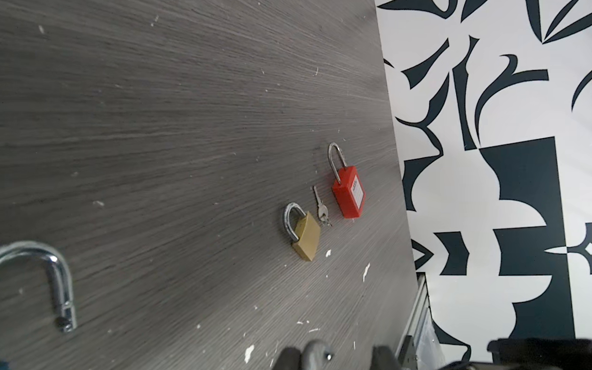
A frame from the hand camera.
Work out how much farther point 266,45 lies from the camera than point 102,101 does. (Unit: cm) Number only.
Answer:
12.3
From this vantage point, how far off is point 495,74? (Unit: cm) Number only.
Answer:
59.3
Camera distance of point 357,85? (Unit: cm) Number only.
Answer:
48.3
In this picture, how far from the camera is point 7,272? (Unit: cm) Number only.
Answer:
12.8
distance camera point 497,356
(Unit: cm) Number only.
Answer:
14.4
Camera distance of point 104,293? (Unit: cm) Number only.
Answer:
15.3
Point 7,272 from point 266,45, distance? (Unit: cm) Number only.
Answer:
22.8
